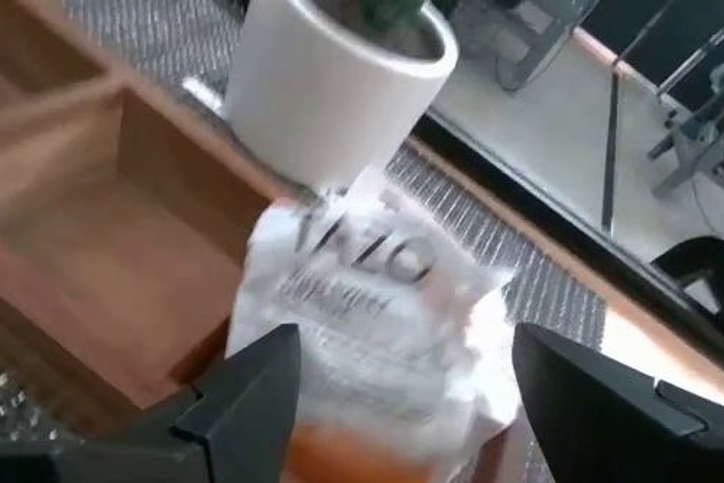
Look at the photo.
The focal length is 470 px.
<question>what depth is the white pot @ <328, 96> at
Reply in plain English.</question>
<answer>The camera sees the white pot @ <328, 96> at a depth of 7.7 inches.</answer>
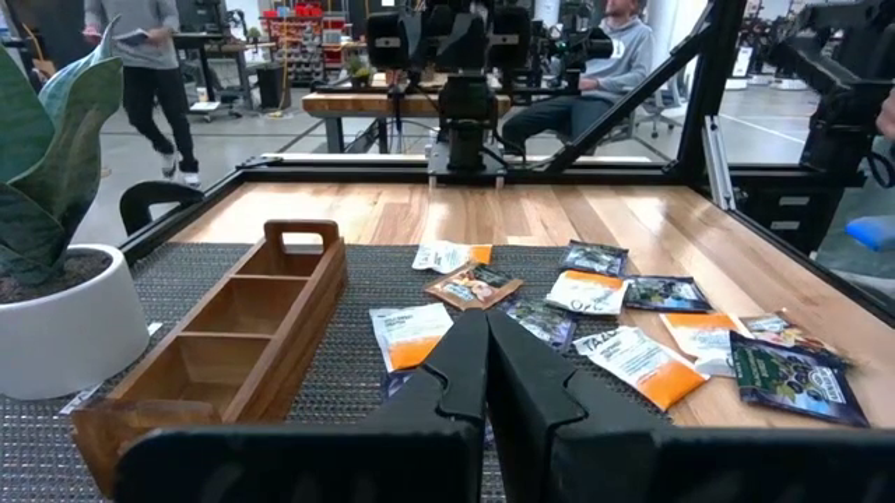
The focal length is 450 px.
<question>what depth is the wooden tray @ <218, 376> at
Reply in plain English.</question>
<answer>The camera sees the wooden tray @ <218, 376> at a depth of 12.2 inches.</answer>
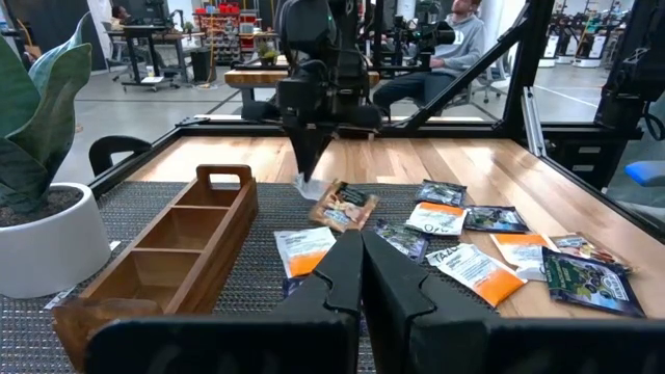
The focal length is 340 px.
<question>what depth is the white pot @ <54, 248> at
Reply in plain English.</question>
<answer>The camera sees the white pot @ <54, 248> at a depth of 11.8 inches.</answer>
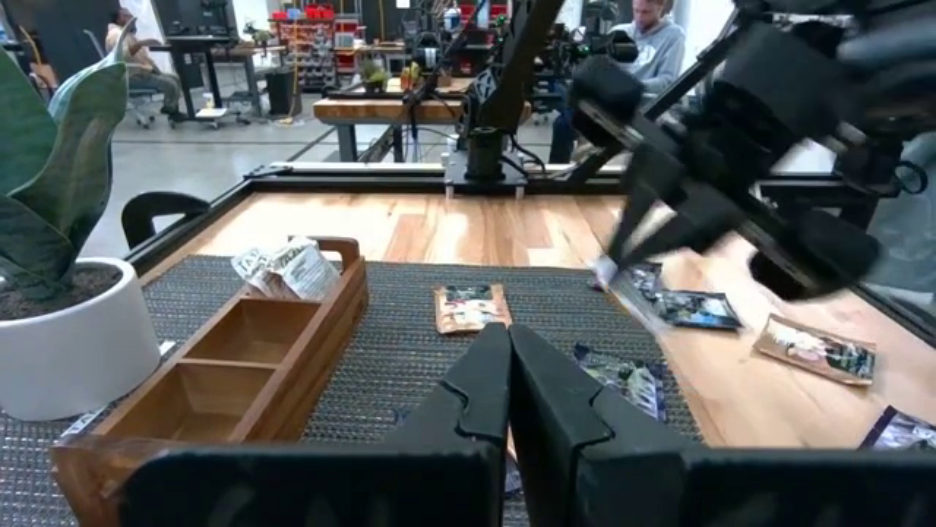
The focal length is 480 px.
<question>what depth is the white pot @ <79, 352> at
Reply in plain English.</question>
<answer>The camera sees the white pot @ <79, 352> at a depth of 11.9 inches.</answer>
